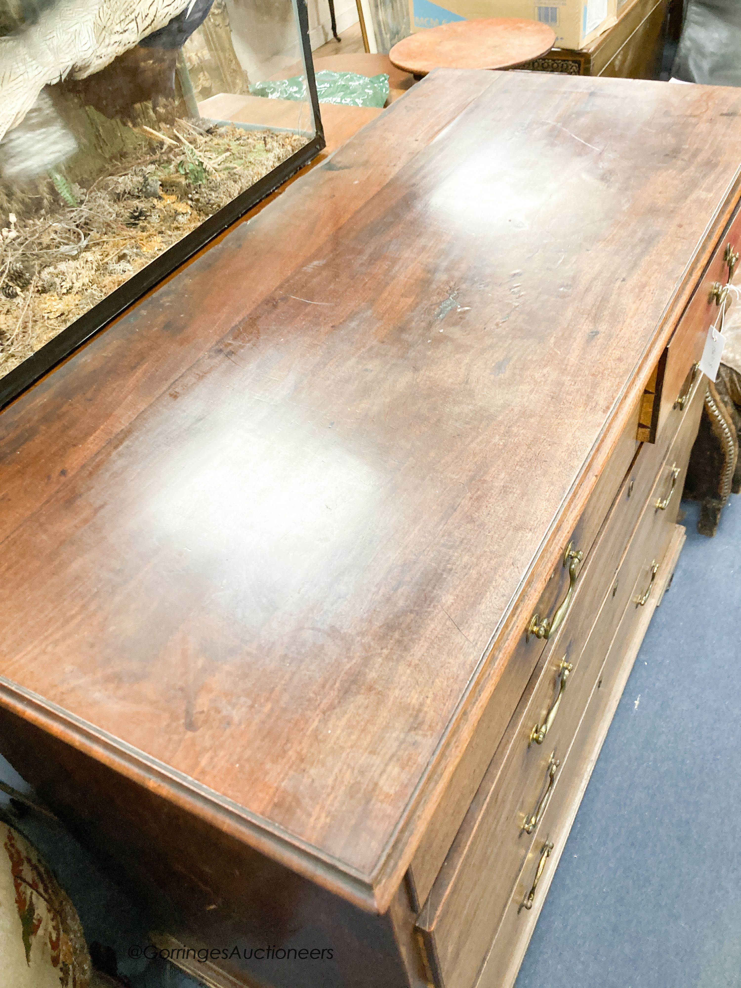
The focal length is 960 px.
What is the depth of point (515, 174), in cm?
90.0
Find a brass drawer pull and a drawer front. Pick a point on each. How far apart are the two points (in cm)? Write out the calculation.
Brass drawer pull: at (565, 606), depth ≈ 74.2 cm
Drawer front: at (515, 673), depth ≈ 68.2 cm
Difference in the image plane ≈ 6.3 cm
Depth difference = 74.2 - 68.2 = 6.0 cm
Distance = sqrt(difference in the image plane^2 + depth difference^2) = sqrt(6.3^2 + 6.0^2) = 8.7 cm
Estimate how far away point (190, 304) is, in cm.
82.5
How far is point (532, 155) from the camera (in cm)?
91.8
